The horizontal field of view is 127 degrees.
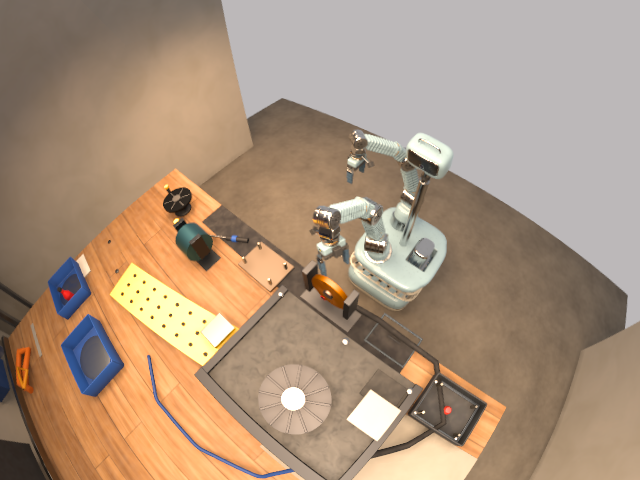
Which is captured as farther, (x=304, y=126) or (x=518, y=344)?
(x=304, y=126)

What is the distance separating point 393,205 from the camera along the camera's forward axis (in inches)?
98.42

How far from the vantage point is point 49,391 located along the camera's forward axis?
0.906 m

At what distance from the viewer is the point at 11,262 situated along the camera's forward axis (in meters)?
1.323

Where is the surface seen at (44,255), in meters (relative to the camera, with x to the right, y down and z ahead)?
(-2.262, 0.127, 1.595)

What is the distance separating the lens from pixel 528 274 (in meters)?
2.041

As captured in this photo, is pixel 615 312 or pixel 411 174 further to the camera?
pixel 615 312

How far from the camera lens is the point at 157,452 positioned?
830 mm

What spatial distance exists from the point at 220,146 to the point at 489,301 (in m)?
2.823

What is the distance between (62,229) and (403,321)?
108.61 inches

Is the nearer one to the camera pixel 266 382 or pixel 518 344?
pixel 266 382

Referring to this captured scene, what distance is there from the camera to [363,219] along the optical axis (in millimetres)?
1194

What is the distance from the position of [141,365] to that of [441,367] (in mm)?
1301

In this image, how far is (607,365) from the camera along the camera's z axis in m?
1.158

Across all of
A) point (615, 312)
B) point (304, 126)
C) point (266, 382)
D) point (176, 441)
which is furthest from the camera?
point (304, 126)

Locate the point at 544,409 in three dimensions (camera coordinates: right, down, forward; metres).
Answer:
(1.664, 1.256, 1.410)

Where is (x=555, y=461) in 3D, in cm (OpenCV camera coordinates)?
(157.0, 147.7, 103.9)

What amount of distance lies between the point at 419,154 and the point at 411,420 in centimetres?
103.4

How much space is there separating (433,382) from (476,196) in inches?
85.91

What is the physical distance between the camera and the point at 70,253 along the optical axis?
5.974 feet

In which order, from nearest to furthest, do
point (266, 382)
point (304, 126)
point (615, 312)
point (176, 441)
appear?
point (266, 382)
point (176, 441)
point (615, 312)
point (304, 126)

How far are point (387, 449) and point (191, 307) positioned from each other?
3.258 feet

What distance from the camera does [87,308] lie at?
1.193 m
